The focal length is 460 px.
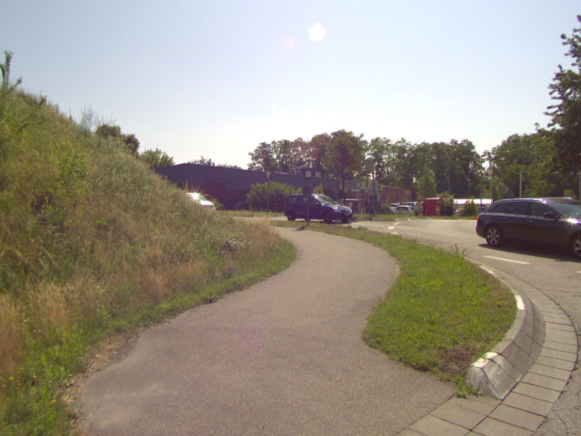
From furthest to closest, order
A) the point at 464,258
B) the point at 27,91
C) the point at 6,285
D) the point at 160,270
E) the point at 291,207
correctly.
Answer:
the point at 291,207, the point at 27,91, the point at 464,258, the point at 160,270, the point at 6,285

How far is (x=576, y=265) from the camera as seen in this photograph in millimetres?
10967

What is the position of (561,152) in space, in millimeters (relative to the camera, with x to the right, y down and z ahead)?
(12447, -2928, 22758)

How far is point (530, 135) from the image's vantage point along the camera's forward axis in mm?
23266

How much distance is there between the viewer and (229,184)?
65.8 metres

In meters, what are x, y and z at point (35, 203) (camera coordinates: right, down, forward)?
(-5.08, -0.27, 8.76)

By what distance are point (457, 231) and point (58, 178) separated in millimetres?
15511

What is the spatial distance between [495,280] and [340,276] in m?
2.63

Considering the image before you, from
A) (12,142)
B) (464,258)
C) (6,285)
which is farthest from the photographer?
(464,258)

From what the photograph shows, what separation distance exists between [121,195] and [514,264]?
30.5 feet

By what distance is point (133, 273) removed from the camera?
294 inches

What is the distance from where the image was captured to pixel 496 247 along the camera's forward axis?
574 inches

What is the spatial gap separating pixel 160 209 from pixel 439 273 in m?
6.49

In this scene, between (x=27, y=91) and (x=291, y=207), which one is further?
(x=291, y=207)

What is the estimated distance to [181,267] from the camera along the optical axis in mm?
8665

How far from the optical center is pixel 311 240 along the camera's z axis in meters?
16.5

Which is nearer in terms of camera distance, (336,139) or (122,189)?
(122,189)

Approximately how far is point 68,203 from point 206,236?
147 inches

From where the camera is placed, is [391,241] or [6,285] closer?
[6,285]

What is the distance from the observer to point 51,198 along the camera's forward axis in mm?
8589

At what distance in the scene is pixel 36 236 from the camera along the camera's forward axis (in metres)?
7.31

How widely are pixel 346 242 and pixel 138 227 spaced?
7510mm

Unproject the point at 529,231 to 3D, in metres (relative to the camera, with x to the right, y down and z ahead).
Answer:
(6.61, 0.34, 13.65)
